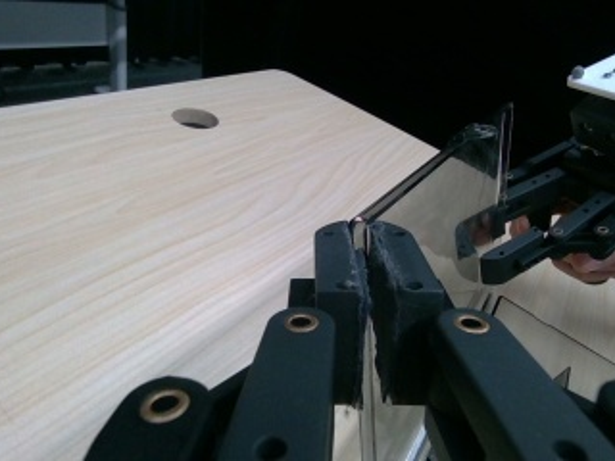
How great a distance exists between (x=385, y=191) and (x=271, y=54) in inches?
42.77

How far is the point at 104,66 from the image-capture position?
6.586ft

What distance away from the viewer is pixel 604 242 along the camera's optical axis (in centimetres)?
22.6

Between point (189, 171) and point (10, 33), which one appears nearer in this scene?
point (189, 171)

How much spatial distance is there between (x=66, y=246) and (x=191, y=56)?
221.4cm

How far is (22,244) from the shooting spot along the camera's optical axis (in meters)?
0.271

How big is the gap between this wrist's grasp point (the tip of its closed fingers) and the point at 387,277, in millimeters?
30

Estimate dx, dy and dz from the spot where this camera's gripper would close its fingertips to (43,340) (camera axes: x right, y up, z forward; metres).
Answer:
(-0.154, -0.051, 0.111)

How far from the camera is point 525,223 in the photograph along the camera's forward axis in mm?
284

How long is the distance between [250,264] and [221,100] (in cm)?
28.5

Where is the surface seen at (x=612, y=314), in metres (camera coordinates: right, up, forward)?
(0.281, -0.077, 0.371)

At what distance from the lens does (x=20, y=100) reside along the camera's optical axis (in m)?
1.625

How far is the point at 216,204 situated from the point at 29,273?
0.141 meters

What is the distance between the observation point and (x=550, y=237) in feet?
0.767

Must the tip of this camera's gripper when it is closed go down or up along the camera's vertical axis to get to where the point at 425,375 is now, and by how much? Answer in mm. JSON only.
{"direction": "down", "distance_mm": 20}

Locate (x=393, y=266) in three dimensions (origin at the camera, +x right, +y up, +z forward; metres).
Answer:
(0.018, -0.007, 0.086)

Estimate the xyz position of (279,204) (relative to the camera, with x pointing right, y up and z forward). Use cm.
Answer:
(-2.4, 2.3, 37.4)

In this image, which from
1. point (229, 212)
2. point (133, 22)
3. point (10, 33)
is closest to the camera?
point (229, 212)

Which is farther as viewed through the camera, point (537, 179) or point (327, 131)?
point (327, 131)

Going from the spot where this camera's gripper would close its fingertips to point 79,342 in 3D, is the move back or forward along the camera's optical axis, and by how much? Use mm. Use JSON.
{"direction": "forward", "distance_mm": 116}

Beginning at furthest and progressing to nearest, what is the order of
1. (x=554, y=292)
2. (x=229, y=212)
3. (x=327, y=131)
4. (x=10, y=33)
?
(x=10, y=33) > (x=327, y=131) > (x=554, y=292) > (x=229, y=212)

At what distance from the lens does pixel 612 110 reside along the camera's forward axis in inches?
9.12

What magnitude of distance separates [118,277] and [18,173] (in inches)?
5.31

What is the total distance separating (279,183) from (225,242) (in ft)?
0.348

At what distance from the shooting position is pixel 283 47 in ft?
4.336

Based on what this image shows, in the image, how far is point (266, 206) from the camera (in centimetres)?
36.8

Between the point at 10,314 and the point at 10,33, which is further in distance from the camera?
the point at 10,33
